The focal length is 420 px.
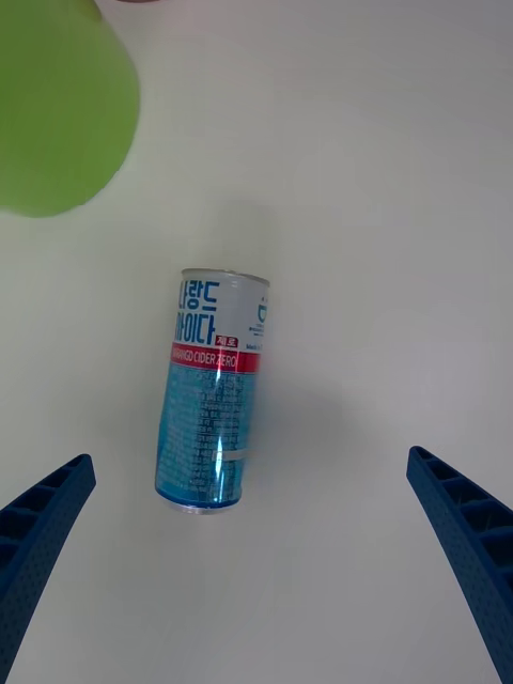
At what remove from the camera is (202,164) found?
25.8cm

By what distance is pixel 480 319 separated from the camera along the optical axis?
217 mm

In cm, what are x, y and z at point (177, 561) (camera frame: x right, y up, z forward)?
(-4.7, -13.3, 25.4)

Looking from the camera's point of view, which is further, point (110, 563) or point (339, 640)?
point (110, 563)

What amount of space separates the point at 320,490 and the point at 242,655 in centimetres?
10.5

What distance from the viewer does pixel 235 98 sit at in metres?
0.253

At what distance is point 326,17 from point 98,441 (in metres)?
0.294

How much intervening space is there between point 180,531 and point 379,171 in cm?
24.0

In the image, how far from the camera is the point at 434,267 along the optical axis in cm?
22.3

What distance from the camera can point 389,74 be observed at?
9.17 inches

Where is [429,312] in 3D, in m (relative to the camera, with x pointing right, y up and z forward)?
(0.093, 0.017, 0.223)

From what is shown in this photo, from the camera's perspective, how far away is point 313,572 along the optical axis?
230mm

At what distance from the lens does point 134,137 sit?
26.4 centimetres

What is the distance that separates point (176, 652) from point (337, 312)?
222 mm

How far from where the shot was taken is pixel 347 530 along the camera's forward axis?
0.746ft

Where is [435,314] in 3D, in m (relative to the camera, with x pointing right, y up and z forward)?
(0.096, 0.016, 0.222)

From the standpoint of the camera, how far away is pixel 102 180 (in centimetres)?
26.4

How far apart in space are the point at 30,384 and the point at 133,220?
13.3 centimetres

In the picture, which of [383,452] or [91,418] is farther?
[91,418]

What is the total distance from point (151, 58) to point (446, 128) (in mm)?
188
